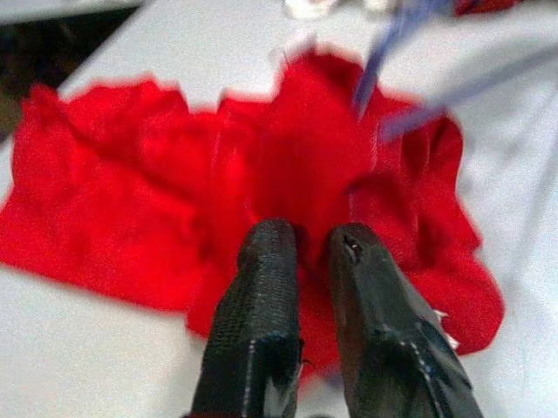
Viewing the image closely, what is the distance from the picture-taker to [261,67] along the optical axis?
1.349ft

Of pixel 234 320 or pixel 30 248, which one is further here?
pixel 30 248

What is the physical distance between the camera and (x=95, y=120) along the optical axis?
0.36 m

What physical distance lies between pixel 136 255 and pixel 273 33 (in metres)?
0.34

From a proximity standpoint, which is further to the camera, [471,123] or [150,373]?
[471,123]

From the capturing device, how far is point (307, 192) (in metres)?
0.10

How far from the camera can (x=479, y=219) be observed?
235mm

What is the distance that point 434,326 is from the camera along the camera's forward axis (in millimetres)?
62

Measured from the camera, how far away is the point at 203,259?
0.848 feet

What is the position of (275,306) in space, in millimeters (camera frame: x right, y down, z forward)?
(-1, 17, 62)

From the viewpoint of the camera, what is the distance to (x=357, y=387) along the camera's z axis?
0.216 ft

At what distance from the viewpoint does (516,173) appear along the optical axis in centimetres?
25.0

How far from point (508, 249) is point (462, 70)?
0.20 m

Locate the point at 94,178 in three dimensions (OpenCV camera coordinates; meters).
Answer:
(-0.180, -0.029, 0.336)

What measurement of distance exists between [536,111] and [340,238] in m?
0.29

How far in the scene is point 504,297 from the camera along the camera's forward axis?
20.2 cm

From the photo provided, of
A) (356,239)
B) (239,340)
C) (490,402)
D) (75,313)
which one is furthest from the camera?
(75,313)

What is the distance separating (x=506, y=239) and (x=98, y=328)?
284 mm

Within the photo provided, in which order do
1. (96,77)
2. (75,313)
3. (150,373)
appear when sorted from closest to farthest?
1. (150,373)
2. (75,313)
3. (96,77)

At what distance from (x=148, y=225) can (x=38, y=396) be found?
0.437 feet

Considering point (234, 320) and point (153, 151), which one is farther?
point (153, 151)

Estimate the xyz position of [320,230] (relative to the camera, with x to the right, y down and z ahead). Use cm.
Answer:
(1.0, 0.6, 9.6)

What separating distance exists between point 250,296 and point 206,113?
0.27m
